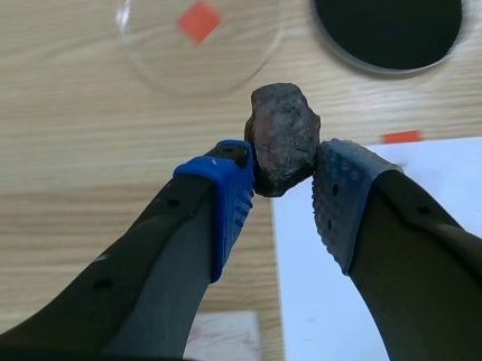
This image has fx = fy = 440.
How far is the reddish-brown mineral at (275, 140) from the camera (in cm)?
14.1
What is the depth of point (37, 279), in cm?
22.5
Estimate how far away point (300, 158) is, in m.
0.127
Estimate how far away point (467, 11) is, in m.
0.232
